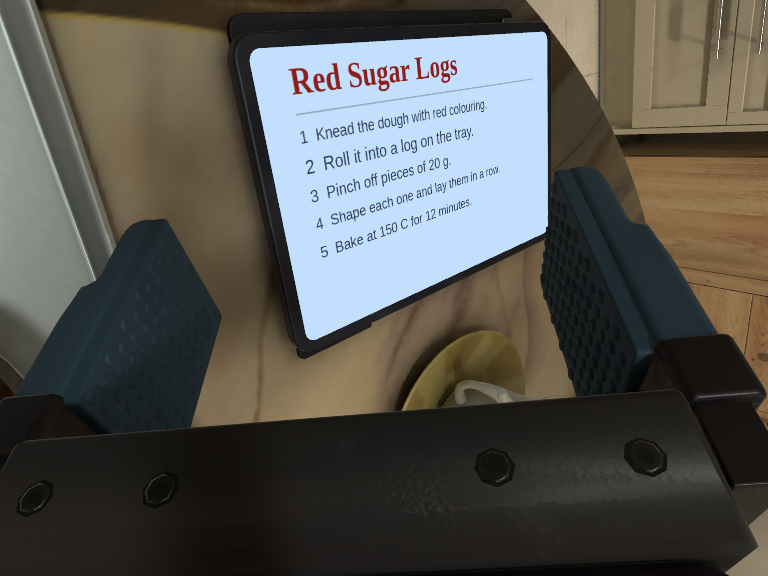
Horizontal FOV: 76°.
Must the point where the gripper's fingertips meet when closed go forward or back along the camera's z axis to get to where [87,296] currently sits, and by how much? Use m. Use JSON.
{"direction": "back", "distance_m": 0.027}

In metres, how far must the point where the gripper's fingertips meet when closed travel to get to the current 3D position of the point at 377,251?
0.158

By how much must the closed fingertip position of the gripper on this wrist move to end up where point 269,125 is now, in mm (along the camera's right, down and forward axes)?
(-48, -66, 99)

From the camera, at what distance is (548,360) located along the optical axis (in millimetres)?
473

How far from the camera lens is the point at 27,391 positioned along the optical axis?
88 millimetres

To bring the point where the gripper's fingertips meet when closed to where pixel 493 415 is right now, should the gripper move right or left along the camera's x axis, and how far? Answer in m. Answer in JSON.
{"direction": "right", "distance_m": 0.019}

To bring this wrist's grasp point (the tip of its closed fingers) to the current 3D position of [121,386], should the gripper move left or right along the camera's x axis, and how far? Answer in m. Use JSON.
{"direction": "left", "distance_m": 0.047}

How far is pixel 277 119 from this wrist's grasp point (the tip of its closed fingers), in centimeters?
13.1

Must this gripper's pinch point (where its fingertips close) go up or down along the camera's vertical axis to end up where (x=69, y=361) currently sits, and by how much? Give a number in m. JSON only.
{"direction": "down", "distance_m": 0.023}

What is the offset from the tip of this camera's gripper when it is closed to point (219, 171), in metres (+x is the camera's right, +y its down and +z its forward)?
(-0.072, -0.045, 0.101)

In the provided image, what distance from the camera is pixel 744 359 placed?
72mm

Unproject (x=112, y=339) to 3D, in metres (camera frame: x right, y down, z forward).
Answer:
(-0.053, 0.010, 0.097)

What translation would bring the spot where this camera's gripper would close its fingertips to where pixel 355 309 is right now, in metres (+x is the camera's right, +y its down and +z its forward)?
(-0.012, 0.022, 0.156)

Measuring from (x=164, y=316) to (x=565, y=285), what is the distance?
0.094 meters

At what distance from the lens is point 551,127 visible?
398 mm

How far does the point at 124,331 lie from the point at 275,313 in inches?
6.57

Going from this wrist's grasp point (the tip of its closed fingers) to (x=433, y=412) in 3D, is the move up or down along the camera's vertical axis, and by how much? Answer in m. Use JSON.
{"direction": "down", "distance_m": 0.026}

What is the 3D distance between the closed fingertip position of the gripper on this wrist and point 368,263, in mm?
155

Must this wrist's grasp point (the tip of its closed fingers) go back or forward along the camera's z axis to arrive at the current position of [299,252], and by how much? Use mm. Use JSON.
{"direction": "forward", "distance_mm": 123}

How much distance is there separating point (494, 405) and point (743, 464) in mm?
32
